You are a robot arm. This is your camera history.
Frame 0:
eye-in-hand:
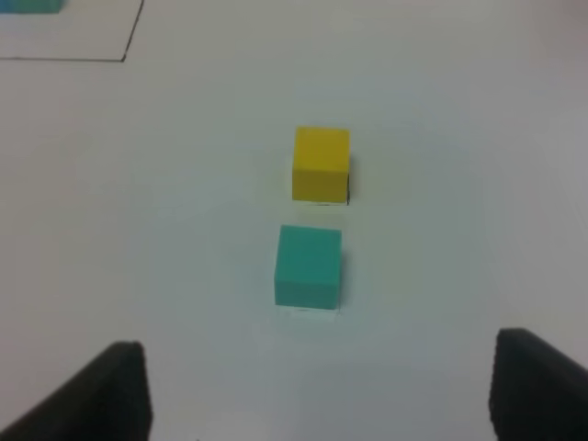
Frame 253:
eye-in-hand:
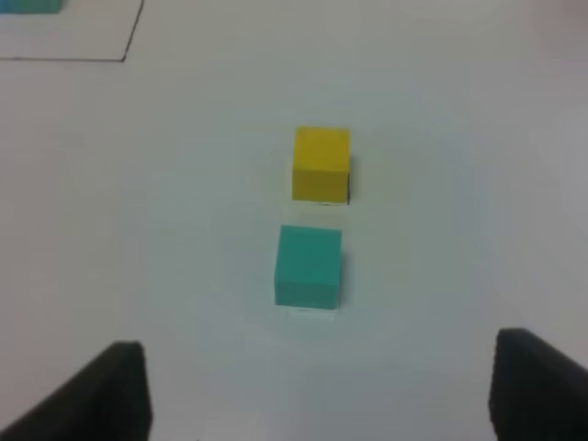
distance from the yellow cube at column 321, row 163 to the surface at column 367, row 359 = 5.5 inches
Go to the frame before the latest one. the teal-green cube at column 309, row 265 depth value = 13.9 inches
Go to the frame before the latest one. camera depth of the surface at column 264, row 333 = 14.3 inches
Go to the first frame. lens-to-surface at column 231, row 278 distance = 15.2 inches
